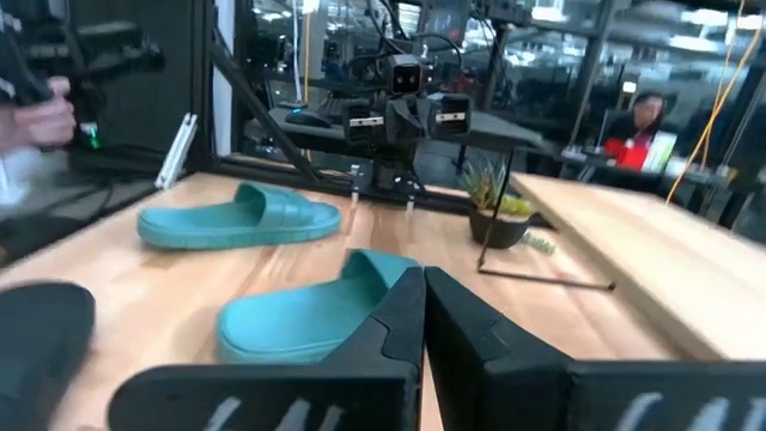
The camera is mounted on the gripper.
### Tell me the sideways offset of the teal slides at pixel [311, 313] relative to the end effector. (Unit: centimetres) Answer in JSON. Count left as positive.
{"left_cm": 8.2}

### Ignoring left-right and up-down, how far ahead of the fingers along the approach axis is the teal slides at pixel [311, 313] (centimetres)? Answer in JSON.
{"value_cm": 19.8}

